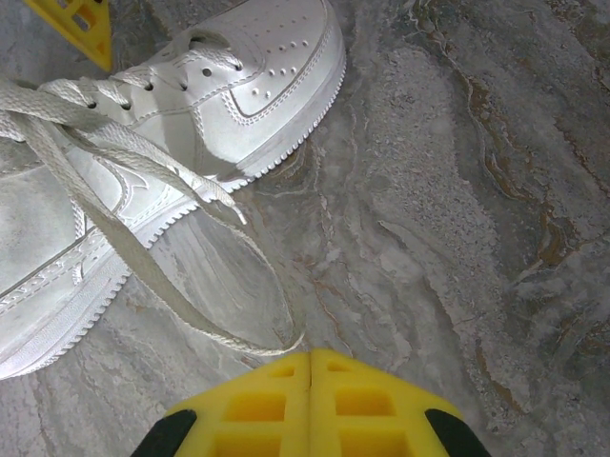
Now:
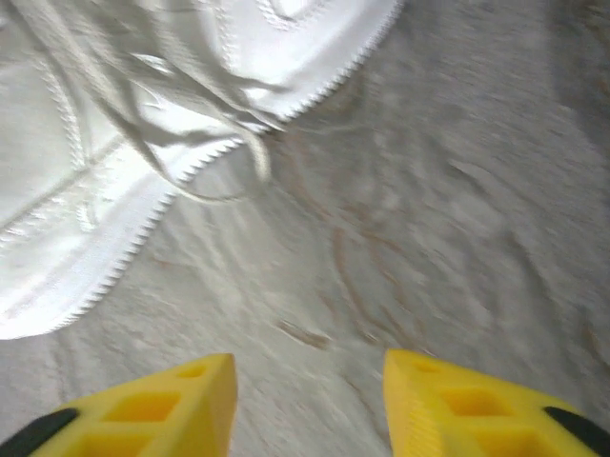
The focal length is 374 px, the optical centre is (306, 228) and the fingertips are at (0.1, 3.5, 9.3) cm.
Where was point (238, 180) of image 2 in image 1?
[207, 235]
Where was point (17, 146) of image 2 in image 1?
[34, 225]
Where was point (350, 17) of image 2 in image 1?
[299, 110]
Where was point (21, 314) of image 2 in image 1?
[10, 358]
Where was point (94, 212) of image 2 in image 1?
[86, 269]
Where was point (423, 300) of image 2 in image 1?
[359, 335]
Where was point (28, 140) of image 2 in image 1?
[43, 220]
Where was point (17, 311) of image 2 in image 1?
[8, 355]
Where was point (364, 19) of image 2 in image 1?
[311, 109]
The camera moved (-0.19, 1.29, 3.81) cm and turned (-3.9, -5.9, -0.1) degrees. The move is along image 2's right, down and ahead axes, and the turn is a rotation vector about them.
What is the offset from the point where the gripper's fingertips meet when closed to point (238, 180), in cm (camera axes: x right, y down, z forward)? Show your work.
Same point in image 1: (207, 235)
Lens distortion: small
Corrected for the turn = (207, 235) rotated by (3.9, 5.9, 0.1) degrees = (247, 209)
Disparity in y = 209 − 180 = 29 px
Pixels from centre = 209 − 228 = -19 px
Depth = (focal length × move down − pixels from centre × move ahead) / disparity = (374 × 1.29 − (-19) × 3.81) / 29 = (482.46 − (-72.39)) / 29 = 554.85 / 29 = 19.1 cm
Right of the camera = (x − centre x) × depth / focal length = (238 − 306) × 19.1 / 374 = -3.5 cm
Down from the camera = (y − centre y) × depth / focal length = (180 − 228) × 19.1 / 374 = -2.5 cm
From the fingertips = (right, down, depth) − fingertips = (-3.5, -2.5, 19.1) − (0.1, 3.5, 9.3) = (-3.6, -6.0, 9.8) cm
Between the fingers? no
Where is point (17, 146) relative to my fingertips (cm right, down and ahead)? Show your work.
Same point in image 1: (34, 225)
Lens distortion: small
Corrected for the turn = (34, 225) rotated by (3.9, 5.9, 0.1) degrees = (88, 200)
Disparity in x = 88 − 17 = 71 px
Pixels from centre = 88 − 306 = -218 px
Depth = (focal length × move right − pixels from centre × move ahead) / disparity = (374 × (-0.19) − (-218) × 3.81) / 71 = (-71.06 − (-830.58)) / 71 = 759.52 / 71 = 10.7 cm
Right of the camera = (x − centre x) × depth / focal length = (17 − 306) × 10.7 / 374 = -8.3 cm
Down from the camera = (y − centre y) × depth / focal length = (146 − 228) × 10.7 / 374 = -2.3 cm
From the fingertips = (right, down, depth) − fingertips = (-8.3, -2.3, 10.7) − (0.1, 3.5, 9.3) = (-8.4, -5.8, 1.4) cm
Between the fingers? no
